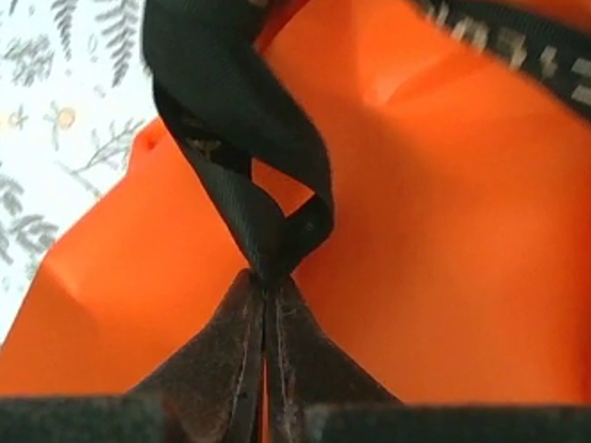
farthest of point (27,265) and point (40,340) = Point (27,265)
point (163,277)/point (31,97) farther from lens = Point (31,97)
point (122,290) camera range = 15.9 centimetres
